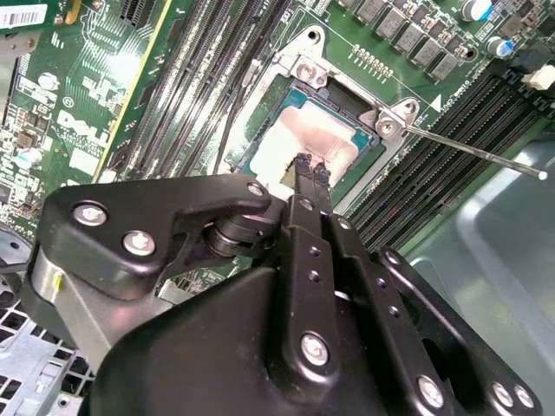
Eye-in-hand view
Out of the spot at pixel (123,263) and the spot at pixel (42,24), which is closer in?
The spot at pixel (123,263)
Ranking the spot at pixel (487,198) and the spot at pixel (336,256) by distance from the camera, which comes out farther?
The spot at pixel (487,198)
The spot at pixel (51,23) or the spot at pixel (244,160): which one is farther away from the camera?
The spot at pixel (244,160)
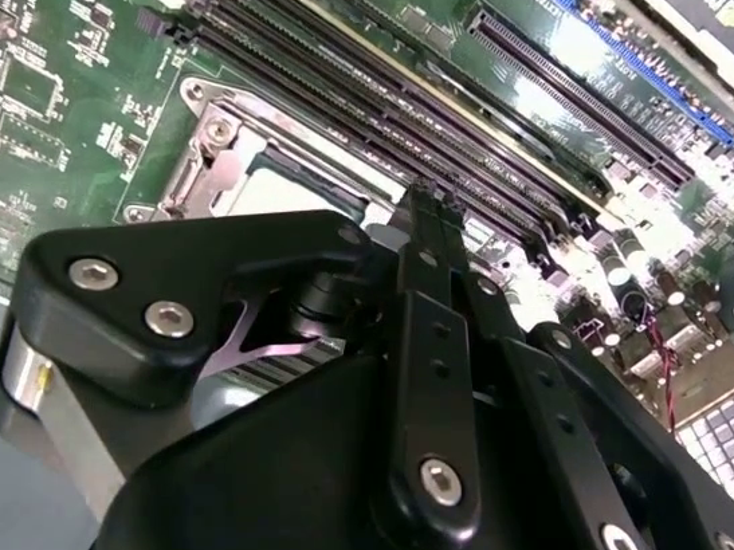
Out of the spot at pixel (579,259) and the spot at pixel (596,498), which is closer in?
The spot at pixel (596,498)
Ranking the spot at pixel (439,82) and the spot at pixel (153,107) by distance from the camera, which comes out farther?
The spot at pixel (153,107)
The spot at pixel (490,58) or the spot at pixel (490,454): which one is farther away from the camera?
The spot at pixel (490,58)
